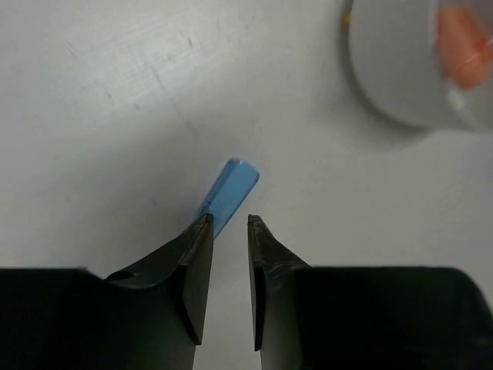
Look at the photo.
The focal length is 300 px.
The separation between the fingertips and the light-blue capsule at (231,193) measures 9cm.
